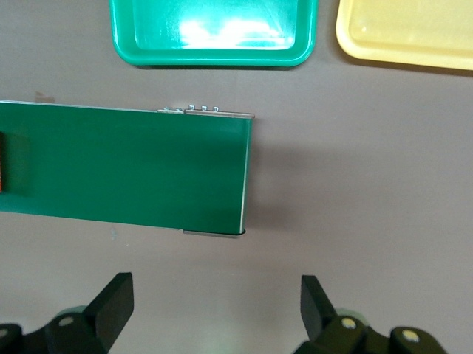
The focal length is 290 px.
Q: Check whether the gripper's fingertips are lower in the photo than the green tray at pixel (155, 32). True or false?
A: true
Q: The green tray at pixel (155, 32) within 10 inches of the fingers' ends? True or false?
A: false
